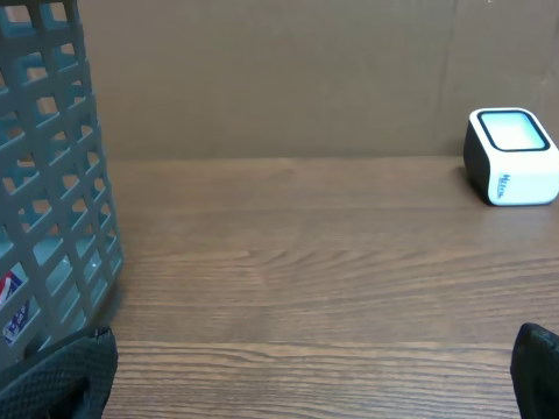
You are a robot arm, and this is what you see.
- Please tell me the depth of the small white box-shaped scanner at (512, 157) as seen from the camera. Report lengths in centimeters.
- ~43.2 centimeters
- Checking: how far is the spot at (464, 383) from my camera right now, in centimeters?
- ~25.8 centimeters
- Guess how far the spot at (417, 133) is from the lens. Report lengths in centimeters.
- ~59.5 centimeters
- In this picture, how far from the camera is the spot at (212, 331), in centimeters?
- ~32.0 centimeters
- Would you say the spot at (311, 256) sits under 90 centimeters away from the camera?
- yes
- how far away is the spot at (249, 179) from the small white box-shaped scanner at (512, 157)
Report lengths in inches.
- ~13.8 inches
